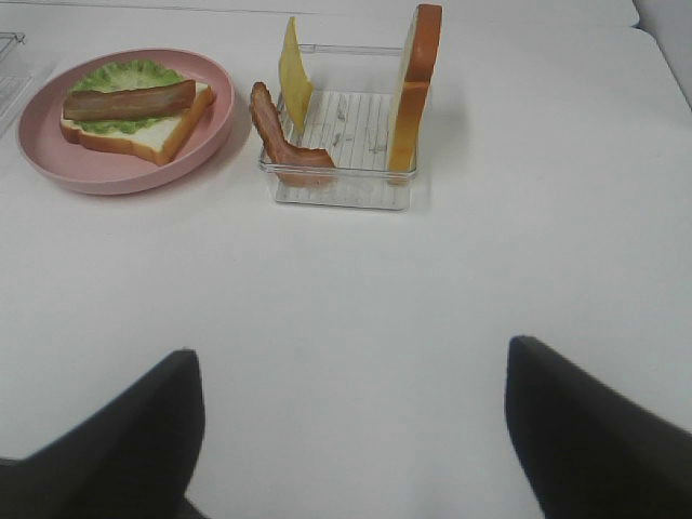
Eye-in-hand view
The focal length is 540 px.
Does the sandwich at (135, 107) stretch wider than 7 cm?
Yes
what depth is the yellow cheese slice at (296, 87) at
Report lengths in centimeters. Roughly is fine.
54 cm
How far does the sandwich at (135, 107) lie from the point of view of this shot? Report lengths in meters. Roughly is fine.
0.52 m
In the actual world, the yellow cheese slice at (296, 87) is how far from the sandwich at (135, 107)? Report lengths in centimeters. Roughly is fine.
16 cm
